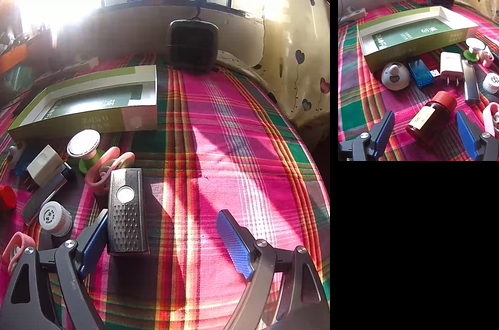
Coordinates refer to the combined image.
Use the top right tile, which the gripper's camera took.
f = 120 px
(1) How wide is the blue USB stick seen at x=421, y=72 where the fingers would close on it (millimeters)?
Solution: It measures about 24 millimeters.
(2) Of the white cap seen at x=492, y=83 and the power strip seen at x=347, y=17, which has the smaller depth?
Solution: The closer one is the white cap.
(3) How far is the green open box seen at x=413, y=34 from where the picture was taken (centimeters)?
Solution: That's 23.8 centimeters.
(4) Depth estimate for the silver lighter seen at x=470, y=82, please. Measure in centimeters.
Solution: I'd say 15.4 centimeters.
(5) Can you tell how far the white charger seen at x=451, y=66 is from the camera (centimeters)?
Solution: Around 15.5 centimeters.
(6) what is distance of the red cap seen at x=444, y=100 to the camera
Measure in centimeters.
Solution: It's 11.8 centimeters away.
